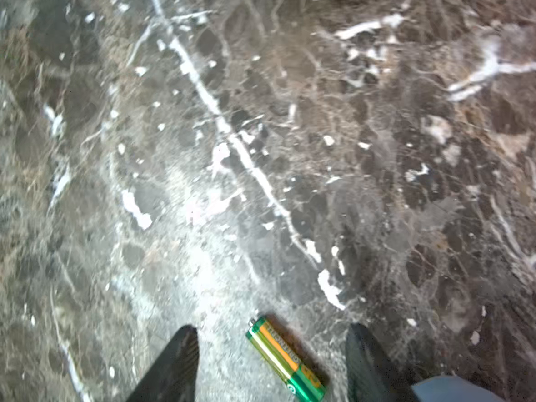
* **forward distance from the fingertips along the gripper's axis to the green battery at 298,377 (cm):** 3.6
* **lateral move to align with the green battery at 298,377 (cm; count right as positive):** +1.5
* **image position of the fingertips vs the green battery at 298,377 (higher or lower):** higher
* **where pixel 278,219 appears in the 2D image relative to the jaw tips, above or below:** above
